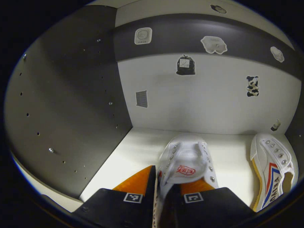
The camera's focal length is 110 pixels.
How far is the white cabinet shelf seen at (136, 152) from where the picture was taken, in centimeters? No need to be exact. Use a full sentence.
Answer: In camera coordinates, the white cabinet shelf seen at (136, 152) has a depth of 24 cm.
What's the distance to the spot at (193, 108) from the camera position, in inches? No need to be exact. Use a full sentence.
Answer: The distance from the camera to the spot at (193, 108) is 8 in.
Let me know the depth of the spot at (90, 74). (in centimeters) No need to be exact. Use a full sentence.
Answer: The z-distance from the camera to the spot at (90, 74) is 15 cm.
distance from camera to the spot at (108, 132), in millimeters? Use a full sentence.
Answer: From the viewpoint of this photo, the spot at (108, 132) is 217 mm away.
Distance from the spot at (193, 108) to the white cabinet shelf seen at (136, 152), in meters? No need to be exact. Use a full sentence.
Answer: The real-world distance between the white cabinet shelf seen at (136, 152) and the spot at (193, 108) is approximately 0.17 m.
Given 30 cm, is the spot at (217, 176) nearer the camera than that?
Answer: yep
